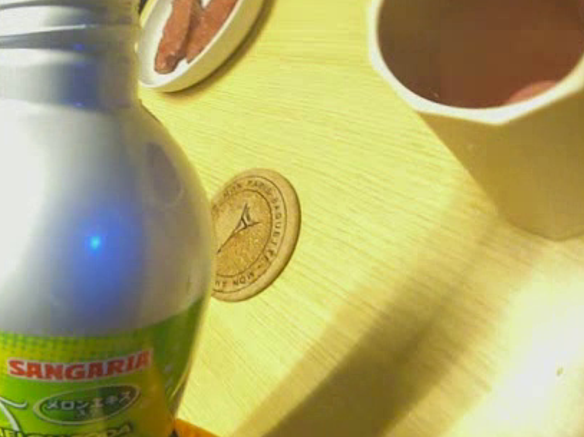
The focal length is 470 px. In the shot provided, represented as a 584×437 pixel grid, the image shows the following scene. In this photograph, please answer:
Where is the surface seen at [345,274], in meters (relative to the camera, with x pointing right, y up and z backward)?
(0.033, -0.036, -0.276)

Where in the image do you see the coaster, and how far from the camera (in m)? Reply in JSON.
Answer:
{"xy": [253, 235], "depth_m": 0.336}

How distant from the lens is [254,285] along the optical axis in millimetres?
317

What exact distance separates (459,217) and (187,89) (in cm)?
33.4

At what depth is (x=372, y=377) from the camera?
0.223m

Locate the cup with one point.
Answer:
(502, 83)

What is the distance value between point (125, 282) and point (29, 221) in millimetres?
19

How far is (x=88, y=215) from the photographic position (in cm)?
6.7

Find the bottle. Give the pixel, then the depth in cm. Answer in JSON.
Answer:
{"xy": [58, 252], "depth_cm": 6.4}

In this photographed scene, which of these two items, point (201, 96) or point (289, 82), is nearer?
point (289, 82)

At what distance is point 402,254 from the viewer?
258 mm

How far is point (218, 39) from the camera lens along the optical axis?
1.301 ft

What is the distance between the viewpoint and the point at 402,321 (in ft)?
0.767

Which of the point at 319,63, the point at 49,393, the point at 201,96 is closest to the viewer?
the point at 49,393

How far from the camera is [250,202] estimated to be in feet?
1.160

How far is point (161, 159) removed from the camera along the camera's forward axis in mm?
81

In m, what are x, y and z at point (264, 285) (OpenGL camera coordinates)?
(-0.017, -0.050, -0.311)

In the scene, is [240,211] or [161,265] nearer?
[161,265]

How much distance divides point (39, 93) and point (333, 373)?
217 mm
